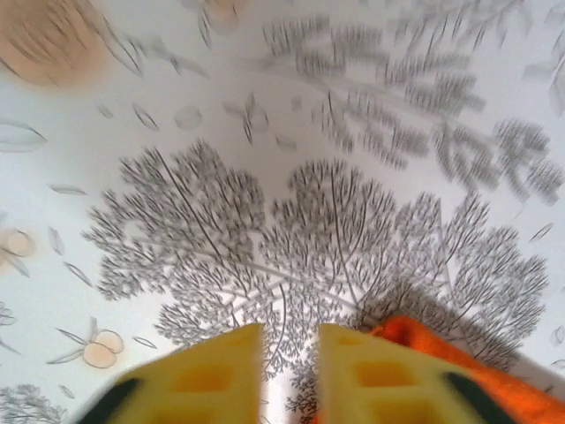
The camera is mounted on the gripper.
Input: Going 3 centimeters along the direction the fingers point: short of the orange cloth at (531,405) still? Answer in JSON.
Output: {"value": false}
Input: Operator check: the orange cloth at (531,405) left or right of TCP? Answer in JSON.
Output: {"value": "right"}
